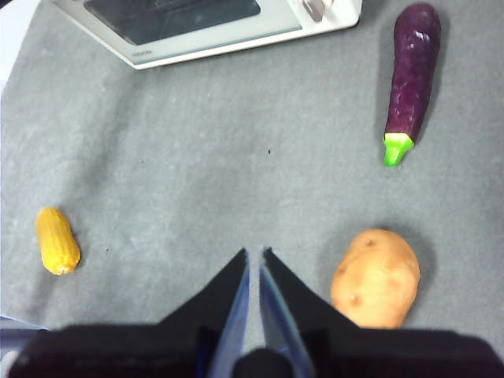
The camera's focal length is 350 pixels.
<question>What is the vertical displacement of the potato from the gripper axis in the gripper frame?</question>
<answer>Down: 9.1 cm.</answer>
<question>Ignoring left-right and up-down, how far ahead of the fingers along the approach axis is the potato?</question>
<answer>~11.4 cm.</answer>
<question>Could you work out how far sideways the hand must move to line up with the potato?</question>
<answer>Right: 9.1 cm.</answer>
